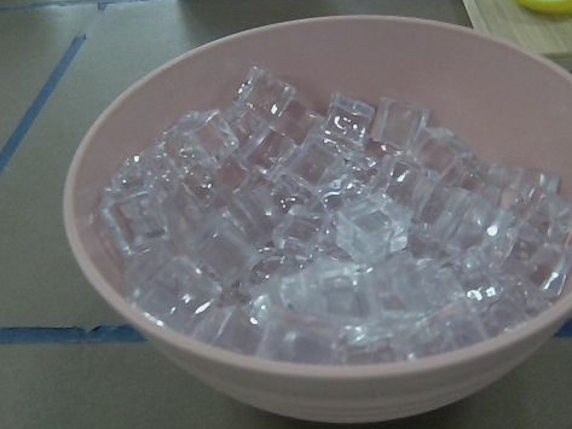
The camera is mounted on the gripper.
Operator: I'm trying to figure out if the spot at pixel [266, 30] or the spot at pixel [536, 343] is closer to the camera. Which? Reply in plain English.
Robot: The spot at pixel [536, 343] is nearer.
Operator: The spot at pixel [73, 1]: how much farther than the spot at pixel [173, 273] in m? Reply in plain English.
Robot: The spot at pixel [73, 1] is 0.387m farther back.
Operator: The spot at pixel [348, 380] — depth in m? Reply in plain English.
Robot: The camera is 0.139m from the spot at pixel [348, 380].
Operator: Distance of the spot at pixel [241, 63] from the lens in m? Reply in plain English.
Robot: The depth is 0.283m.
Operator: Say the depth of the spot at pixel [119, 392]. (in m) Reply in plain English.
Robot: Roughly 0.254m from the viewpoint.
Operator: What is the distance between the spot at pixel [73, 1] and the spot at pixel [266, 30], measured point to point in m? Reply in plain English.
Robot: Looks like 0.388m.
